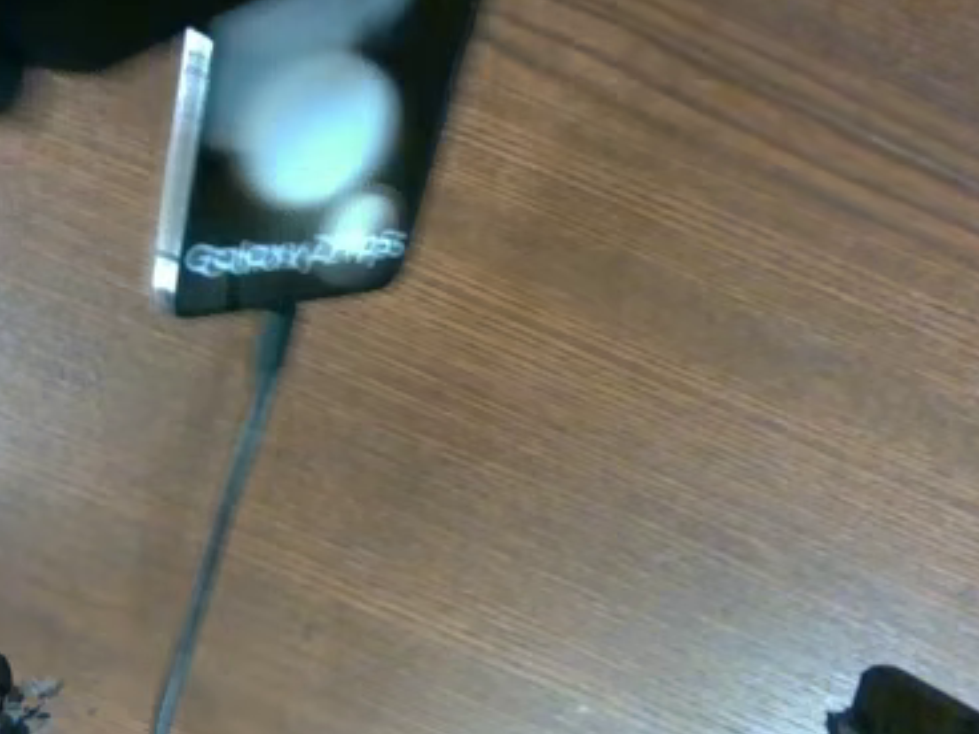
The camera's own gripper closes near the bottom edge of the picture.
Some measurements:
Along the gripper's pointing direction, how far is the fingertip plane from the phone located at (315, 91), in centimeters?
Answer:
12.2 cm forward.
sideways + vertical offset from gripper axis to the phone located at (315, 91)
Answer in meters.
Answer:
You'd move 0.027 m left and 0.052 m up.
